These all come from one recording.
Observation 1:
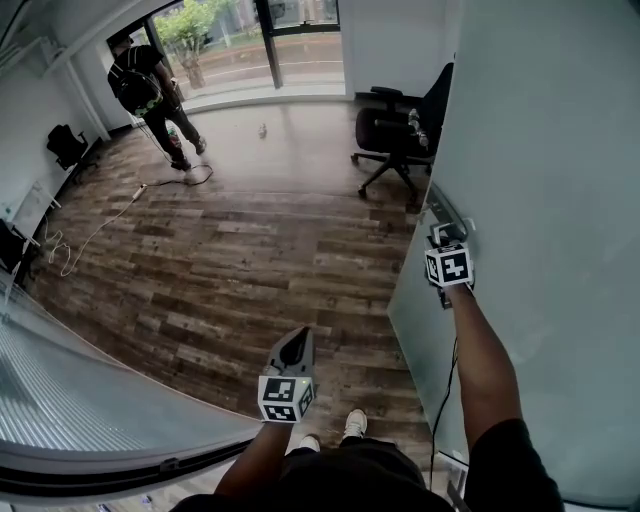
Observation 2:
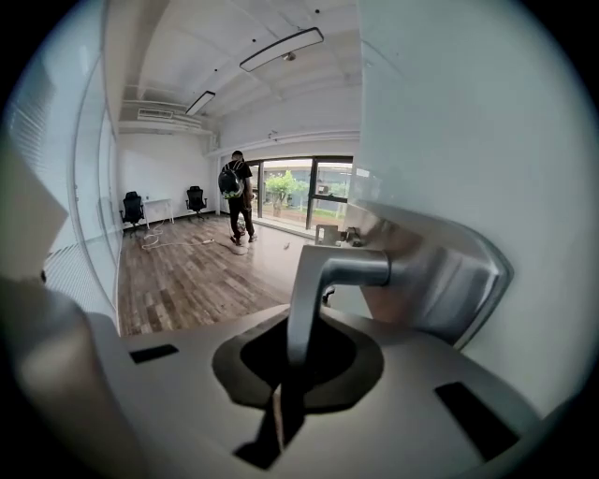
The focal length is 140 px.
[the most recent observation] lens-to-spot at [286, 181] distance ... 345 centimetres
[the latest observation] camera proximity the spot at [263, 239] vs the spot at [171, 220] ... the spot at [263, 239]
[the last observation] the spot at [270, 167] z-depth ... 359 centimetres
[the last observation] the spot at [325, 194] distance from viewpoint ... 302 centimetres
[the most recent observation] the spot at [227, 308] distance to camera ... 115 centimetres
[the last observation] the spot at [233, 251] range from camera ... 221 centimetres
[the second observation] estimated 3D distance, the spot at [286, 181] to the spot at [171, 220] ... 377 centimetres
